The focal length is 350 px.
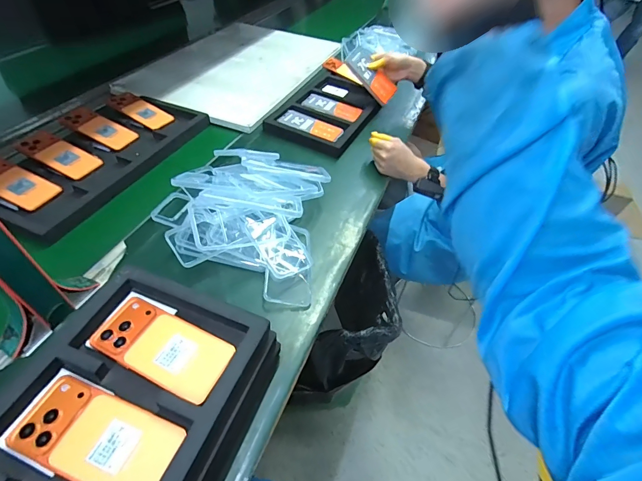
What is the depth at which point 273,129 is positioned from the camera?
908 mm

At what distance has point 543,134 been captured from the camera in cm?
26.4

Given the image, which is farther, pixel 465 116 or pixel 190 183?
pixel 190 183

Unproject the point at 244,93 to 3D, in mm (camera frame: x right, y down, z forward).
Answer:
(-232, -445, 1054)

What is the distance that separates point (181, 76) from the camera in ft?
3.63

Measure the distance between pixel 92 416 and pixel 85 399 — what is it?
22mm

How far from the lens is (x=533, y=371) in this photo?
232mm

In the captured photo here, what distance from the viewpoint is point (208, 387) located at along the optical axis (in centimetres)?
39.4

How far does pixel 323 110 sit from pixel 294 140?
0.580 feet

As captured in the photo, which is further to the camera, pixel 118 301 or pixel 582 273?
pixel 118 301

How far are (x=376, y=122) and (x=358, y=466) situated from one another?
3.419ft

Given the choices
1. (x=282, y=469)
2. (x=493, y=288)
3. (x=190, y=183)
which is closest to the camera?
(x=493, y=288)

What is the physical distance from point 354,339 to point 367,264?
24.0cm

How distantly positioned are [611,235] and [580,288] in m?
0.05

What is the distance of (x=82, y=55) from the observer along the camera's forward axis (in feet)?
4.86

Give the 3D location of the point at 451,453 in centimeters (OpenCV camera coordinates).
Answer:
(42.1, 68.8, 112.5)

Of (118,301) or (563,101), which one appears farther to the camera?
(118,301)

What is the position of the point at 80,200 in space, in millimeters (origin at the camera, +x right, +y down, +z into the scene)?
(-464, -77, 673)

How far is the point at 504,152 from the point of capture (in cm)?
26.7

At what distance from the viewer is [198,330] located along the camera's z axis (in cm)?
43.9

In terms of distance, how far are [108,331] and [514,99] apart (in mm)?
486

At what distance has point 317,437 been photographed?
3.577 ft

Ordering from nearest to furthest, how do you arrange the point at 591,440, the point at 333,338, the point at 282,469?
the point at 591,440, the point at 333,338, the point at 282,469
